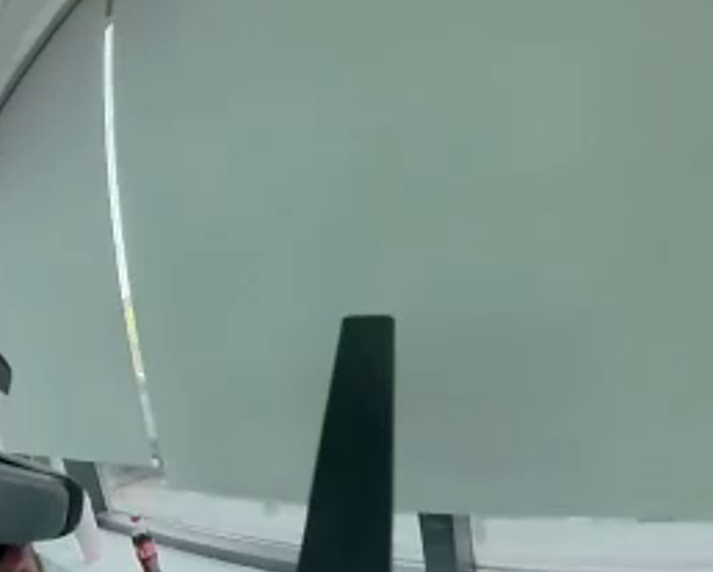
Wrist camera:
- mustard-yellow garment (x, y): not in this picture
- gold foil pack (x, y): gold foil pack not found
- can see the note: no
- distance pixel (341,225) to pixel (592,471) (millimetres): 663
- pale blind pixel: (498,156)
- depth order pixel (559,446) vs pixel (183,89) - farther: pixel (183,89)
